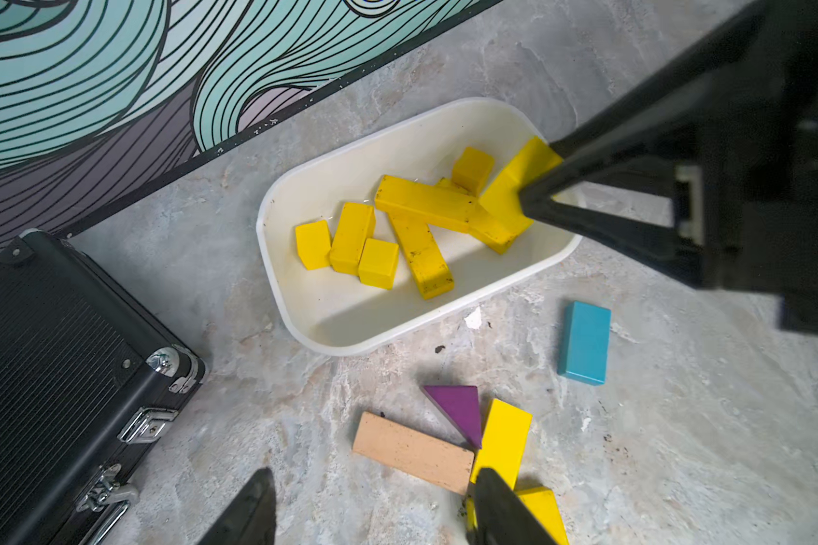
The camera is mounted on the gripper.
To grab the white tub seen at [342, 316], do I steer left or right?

left

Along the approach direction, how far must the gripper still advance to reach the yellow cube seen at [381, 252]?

around 0.207 meters

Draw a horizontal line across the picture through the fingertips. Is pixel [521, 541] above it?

no

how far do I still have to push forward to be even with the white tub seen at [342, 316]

around 0.198 meters

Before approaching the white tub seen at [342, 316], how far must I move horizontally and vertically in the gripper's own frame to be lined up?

0.029 meters to the left and 0.065 meters down

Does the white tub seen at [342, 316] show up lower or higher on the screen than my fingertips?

higher

